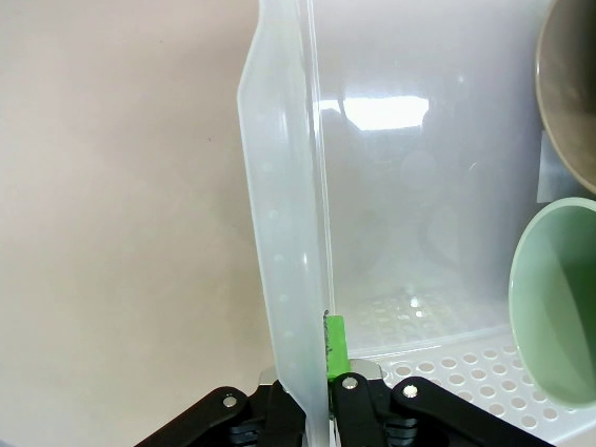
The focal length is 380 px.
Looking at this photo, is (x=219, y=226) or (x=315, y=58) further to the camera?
(x=219, y=226)

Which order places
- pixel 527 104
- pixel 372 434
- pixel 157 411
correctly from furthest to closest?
pixel 157 411
pixel 527 104
pixel 372 434

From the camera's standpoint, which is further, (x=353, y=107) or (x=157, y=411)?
(x=157, y=411)

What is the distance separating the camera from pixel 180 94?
0.549 ft

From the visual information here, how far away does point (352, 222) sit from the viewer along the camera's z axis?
0.187 meters

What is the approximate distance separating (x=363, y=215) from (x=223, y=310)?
0.092 meters

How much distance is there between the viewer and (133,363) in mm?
224

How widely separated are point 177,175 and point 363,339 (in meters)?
0.135

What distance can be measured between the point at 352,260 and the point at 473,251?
0.068 m

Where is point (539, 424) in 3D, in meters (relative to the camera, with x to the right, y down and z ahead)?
(0.118, 0.099, 0.142)

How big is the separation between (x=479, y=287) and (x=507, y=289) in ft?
0.067

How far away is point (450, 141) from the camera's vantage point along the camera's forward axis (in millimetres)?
174

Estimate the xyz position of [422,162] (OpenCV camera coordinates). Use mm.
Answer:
(60, -30, 177)

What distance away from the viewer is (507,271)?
199 mm

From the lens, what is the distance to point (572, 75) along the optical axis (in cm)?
14.4

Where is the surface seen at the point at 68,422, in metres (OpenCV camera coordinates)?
(-0.201, 0.173, 0.258)

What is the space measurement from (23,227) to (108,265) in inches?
2.68

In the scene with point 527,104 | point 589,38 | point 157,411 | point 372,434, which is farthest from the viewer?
point 157,411

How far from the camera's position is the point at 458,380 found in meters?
0.187

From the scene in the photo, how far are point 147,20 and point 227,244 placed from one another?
0.119m

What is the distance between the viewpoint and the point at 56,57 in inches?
6.38

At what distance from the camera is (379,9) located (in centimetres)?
15.2

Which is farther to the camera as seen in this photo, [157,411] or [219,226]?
[157,411]
